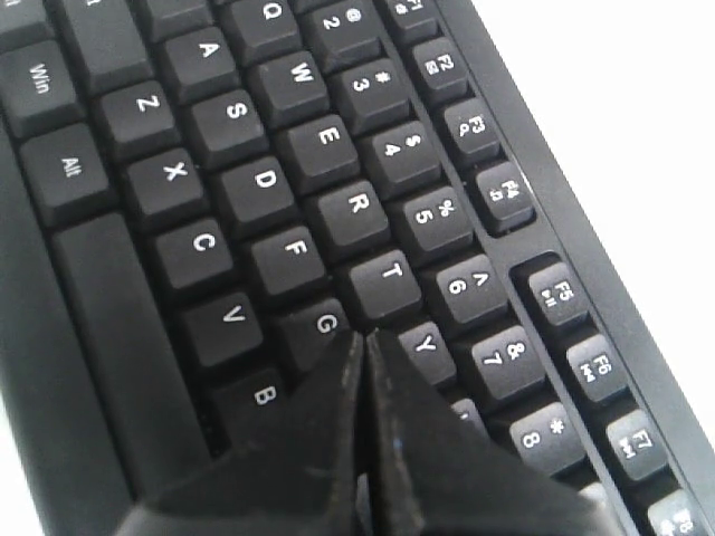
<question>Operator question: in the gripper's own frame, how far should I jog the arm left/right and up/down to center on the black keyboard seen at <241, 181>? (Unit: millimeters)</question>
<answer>left by 29 millimeters / up by 42 millimeters</answer>
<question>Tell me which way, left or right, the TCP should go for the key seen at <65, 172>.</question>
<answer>left</answer>
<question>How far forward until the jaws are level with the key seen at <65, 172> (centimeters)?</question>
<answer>2.6 centimeters</answer>
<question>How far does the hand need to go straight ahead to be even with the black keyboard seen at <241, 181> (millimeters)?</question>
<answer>28 millimeters</answer>
